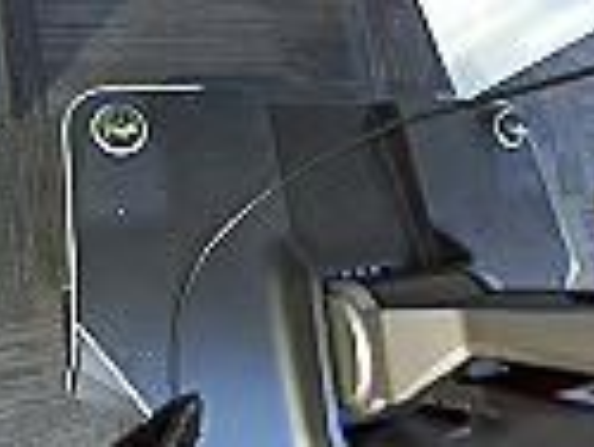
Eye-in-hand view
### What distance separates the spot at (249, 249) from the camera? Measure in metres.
0.452 metres

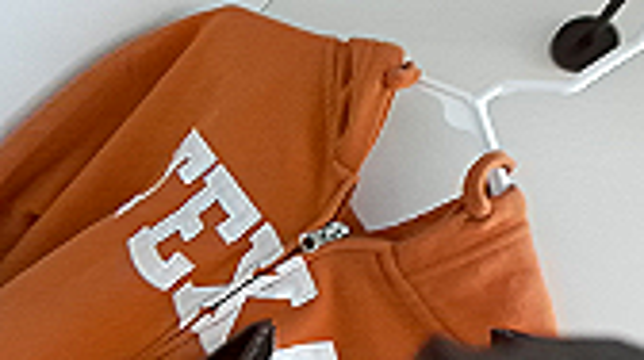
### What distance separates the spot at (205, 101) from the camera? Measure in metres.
0.283 metres

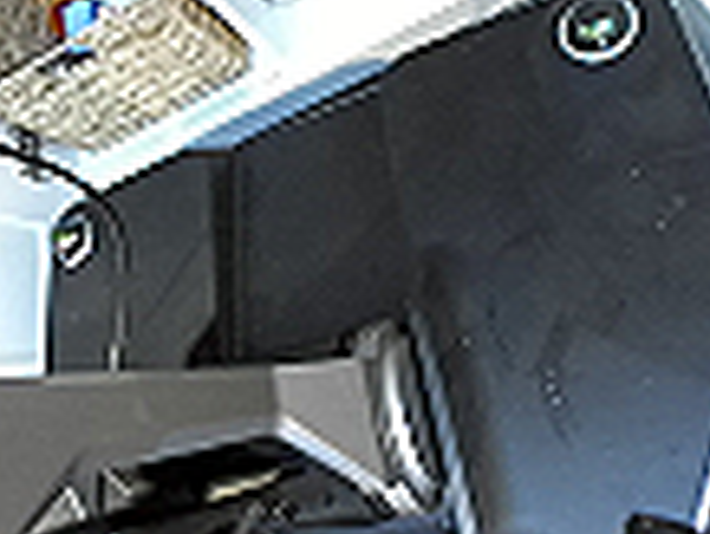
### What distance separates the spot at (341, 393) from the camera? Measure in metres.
0.310 metres

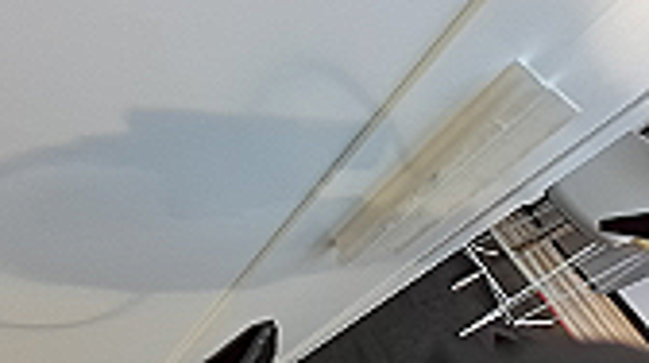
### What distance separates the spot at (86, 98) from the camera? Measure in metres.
0.147 metres

